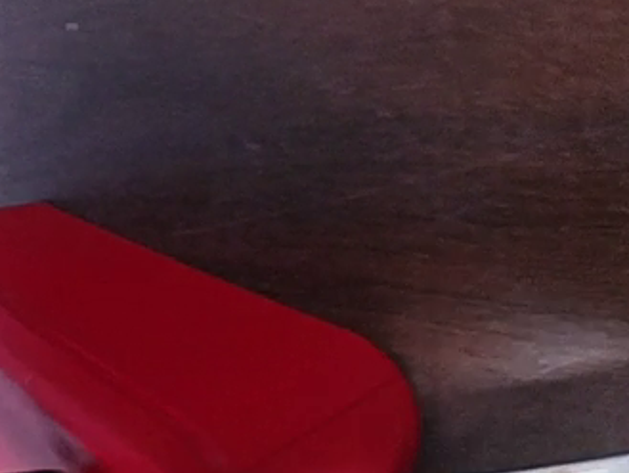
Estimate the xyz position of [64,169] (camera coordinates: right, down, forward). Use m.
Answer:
(-0.088, -0.023, 0.215)

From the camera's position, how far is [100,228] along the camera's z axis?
0.202m

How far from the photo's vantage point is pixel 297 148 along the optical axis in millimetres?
146

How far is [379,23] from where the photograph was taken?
12.7cm

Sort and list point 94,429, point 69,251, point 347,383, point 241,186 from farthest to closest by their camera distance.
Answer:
point 69,251, point 241,186, point 347,383, point 94,429

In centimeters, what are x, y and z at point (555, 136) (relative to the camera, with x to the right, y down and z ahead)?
(4.2, -1.7, 10.8)

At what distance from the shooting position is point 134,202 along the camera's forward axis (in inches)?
7.50

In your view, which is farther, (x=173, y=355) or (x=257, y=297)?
(x=257, y=297)

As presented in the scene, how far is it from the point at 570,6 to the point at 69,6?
0.164 metres

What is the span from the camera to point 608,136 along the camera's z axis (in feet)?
0.334

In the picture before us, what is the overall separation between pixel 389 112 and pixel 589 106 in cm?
4.2

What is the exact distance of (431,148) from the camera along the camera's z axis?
124 millimetres

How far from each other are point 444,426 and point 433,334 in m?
0.021

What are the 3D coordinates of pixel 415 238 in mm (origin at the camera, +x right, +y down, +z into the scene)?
(20, 0, 130)

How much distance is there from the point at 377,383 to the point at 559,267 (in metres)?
0.044

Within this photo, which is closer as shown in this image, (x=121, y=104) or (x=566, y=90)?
(x=566, y=90)

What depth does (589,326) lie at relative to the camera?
110 millimetres

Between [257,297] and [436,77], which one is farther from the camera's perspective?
[257,297]

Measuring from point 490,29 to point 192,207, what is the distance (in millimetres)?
95

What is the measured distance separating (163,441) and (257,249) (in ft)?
0.222

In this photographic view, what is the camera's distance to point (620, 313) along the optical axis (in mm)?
106

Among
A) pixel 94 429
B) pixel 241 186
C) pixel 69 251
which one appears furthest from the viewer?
pixel 69 251

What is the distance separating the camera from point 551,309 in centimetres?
11.4
